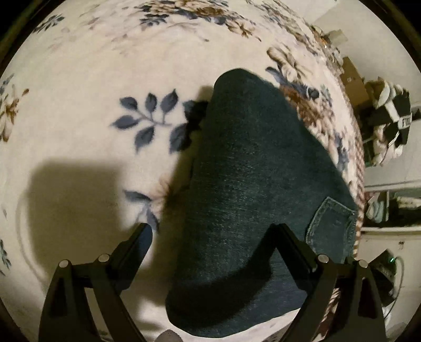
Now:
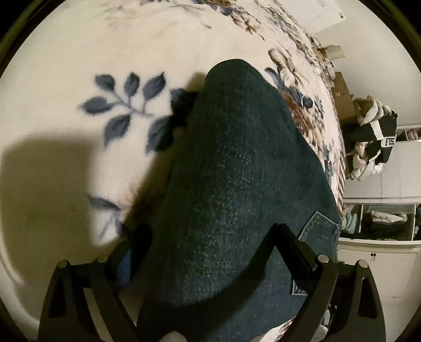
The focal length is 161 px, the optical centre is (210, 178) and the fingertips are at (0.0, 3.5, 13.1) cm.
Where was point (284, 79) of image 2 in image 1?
[286, 74]
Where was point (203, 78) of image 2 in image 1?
[210, 89]
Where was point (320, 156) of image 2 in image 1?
[331, 144]
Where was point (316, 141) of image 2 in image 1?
[325, 130]
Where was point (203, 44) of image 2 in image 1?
[204, 57]
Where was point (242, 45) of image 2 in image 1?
[240, 51]
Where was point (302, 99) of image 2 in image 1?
[307, 91]
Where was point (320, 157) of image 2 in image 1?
[331, 145]
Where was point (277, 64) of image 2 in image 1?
[277, 62]
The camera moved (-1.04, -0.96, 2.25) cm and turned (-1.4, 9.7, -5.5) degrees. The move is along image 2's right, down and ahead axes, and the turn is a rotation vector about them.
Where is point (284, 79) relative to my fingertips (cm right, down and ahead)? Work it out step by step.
In image 1: (286, 74)
Lens distortion: too large to triangulate
Depth by eye ≈ 19.5 cm
Right of the camera ≈ 11.5 cm
Down from the camera ≈ -15.4 cm
Offset = (right, down, depth) − fingertips = (11.5, -15.4, 19.5) − (0.0, 3.5, 13.1) = (11.5, -18.9, 6.4) cm
Between the fingers? no
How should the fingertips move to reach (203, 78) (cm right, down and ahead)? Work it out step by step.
In image 1: (210, 89)
Lens distortion: too large to triangulate
Depth by eye ≈ 11.4 cm
Right of the camera ≈ -0.5 cm
Down from the camera ≈ -8.2 cm
Offset = (right, down, depth) − fingertips = (-0.5, -8.2, 11.4) − (0.0, 3.5, 13.1) = (-0.5, -11.7, -1.7) cm
Between the fingers? no
